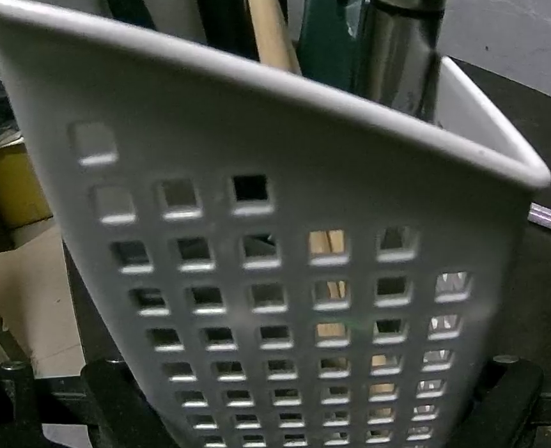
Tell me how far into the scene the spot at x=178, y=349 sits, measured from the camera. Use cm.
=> 8.4cm
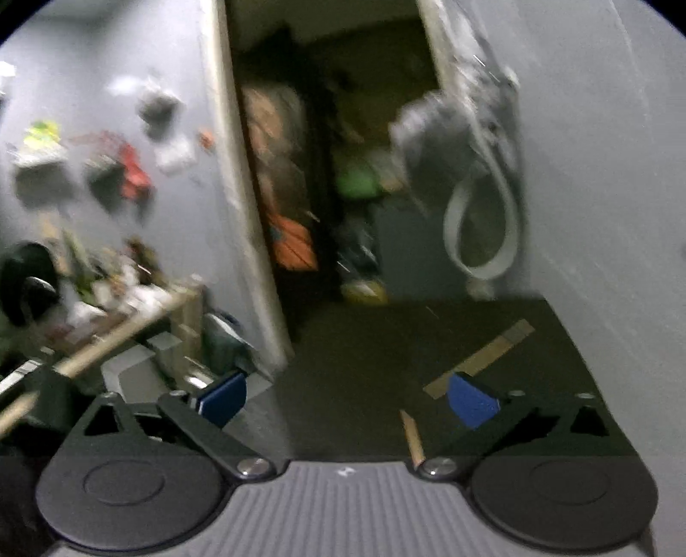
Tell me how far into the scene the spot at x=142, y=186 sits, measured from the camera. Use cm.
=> 102.2cm
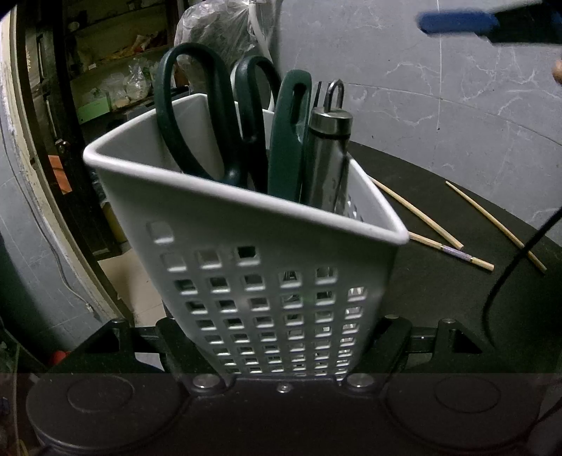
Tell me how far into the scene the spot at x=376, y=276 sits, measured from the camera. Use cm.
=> 6.5cm
